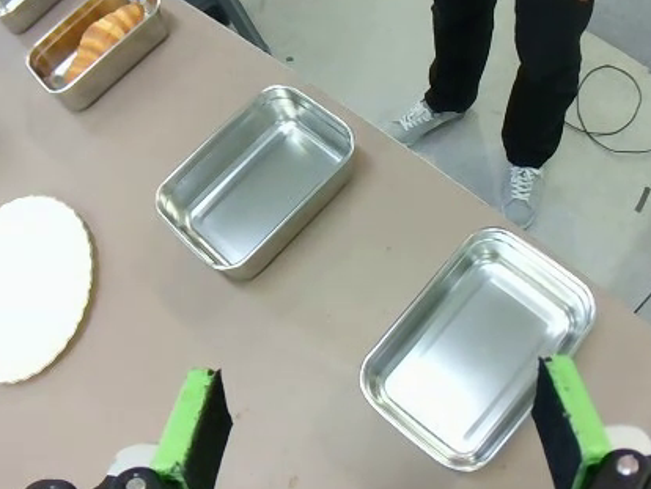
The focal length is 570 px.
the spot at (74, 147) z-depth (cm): 65.8
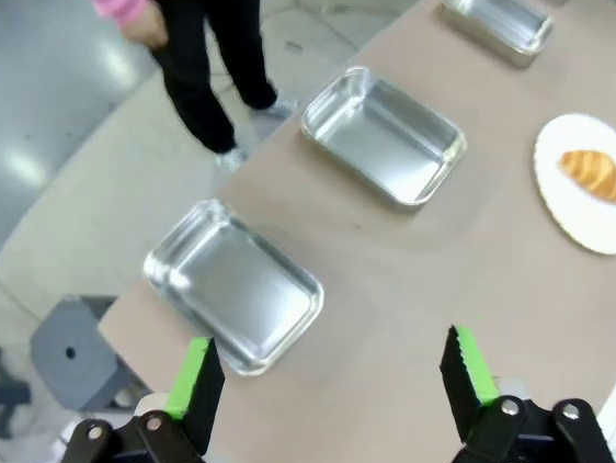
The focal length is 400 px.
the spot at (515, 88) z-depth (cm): 54.2
